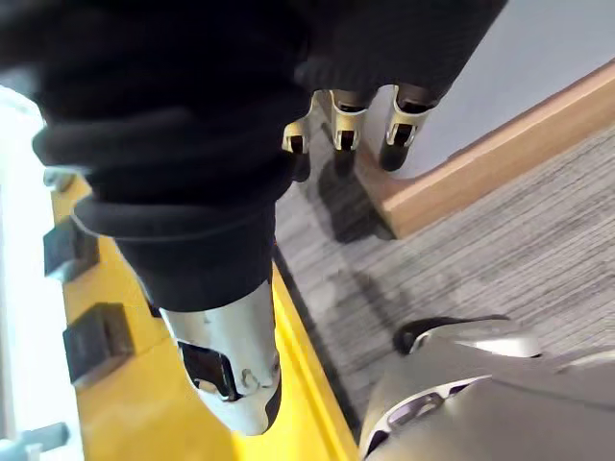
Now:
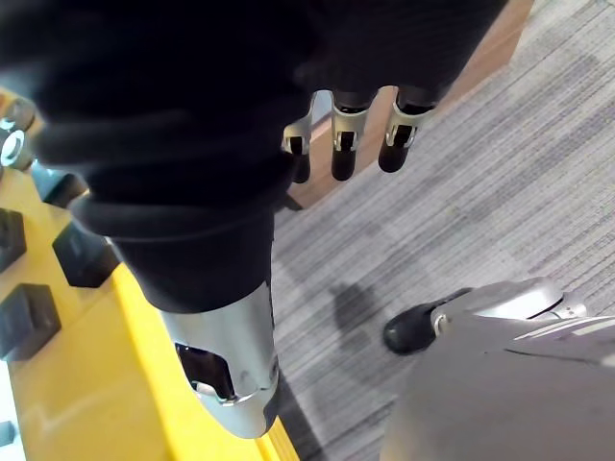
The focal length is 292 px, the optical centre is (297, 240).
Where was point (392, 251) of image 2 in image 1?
[516, 303]
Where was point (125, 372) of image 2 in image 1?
[206, 417]
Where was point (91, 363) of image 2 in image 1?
[167, 399]
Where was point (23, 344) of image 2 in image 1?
[95, 369]
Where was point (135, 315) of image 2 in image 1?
hidden
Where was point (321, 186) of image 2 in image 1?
[428, 216]
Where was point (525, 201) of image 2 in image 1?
out of view
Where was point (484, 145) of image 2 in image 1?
out of view
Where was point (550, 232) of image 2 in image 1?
out of view
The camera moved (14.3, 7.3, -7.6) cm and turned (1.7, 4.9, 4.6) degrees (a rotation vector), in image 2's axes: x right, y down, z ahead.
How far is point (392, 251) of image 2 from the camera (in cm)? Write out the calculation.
In image 1: (516, 303)
Lens distortion: small
With the camera's turn undone = (516, 303) rotated by (-1.7, -4.9, -4.6) degrees = (485, 292)
Shift in x = 485 − 392 = 93 px
Pixels from centre = 485 − 297 = 188 px
Depth = (focal length × move right − pixels from centre × move ahead) ÷ shift = (292 × 14.3 − 188 × (-7.6)) ÷ 93 = (4175.6 − (-1428.8)) ÷ 93 = 5604.4 ÷ 93 = 60.3 cm
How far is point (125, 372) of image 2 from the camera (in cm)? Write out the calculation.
In image 1: (206, 417)
Lens distortion: small
With the camera's turn undone = (206, 417) rotated by (-1.7, -4.9, -4.6) degrees = (192, 443)
Shift in y = 443 − 372 = 71 px
Pixels from centre = 443 − 240 = 203 px
Depth = (focal length × move down − pixels from centre × move ahead) ÷ shift = (292 × 7.3 − 203 × (-7.6)) ÷ 71 = (2131.6 − (-1542.8)) ÷ 71 = 3674.4 ÷ 71 = 51.8 cm
